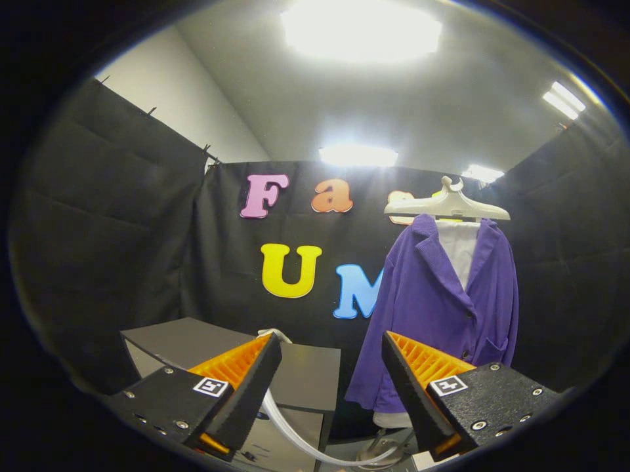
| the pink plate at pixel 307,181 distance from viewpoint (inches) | pink plate not visible |
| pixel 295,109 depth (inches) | 72 |
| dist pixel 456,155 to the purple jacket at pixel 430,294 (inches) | 106 |
